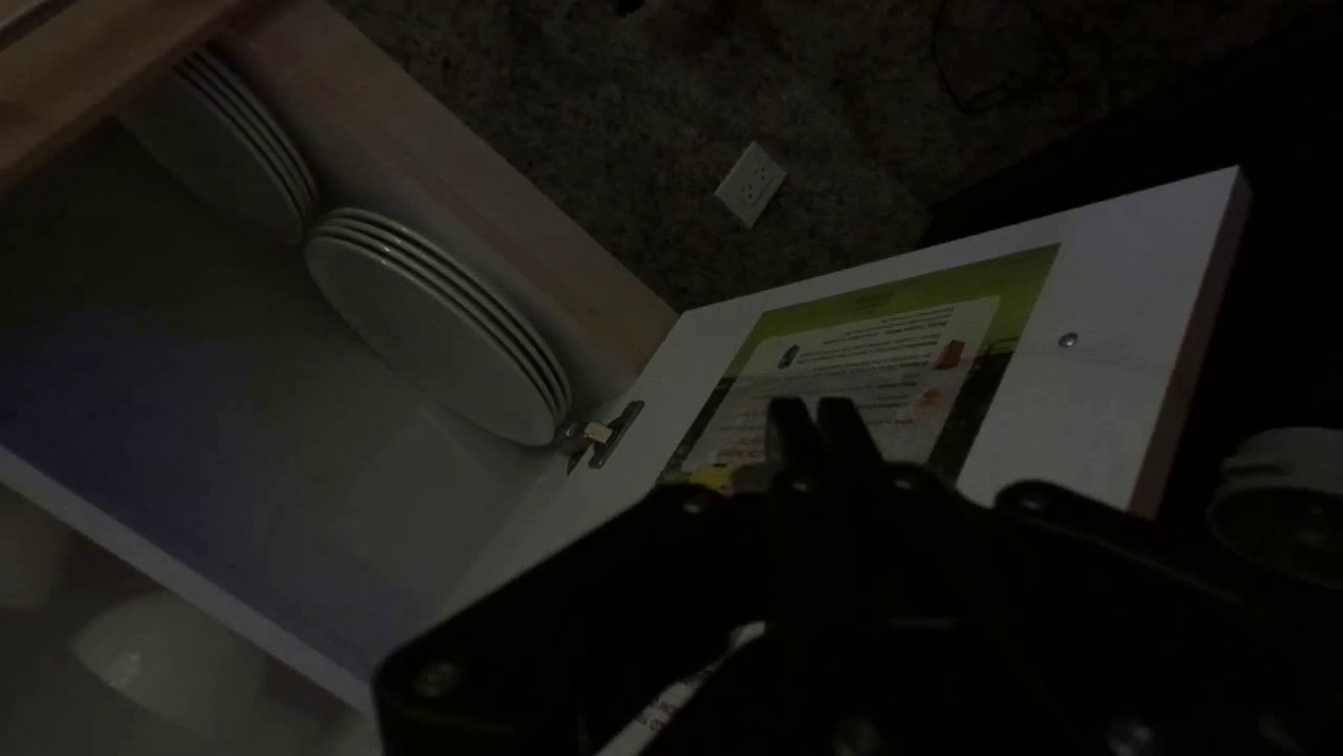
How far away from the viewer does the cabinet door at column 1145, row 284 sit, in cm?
Around 30.4 centimeters
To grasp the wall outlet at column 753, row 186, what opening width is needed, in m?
Around 0.070 meters
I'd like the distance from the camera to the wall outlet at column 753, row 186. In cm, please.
Around 105.7 centimeters
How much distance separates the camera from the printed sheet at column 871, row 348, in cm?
Around 41.4 centimeters
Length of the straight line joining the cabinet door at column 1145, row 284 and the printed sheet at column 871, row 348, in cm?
Around 13.7 centimeters
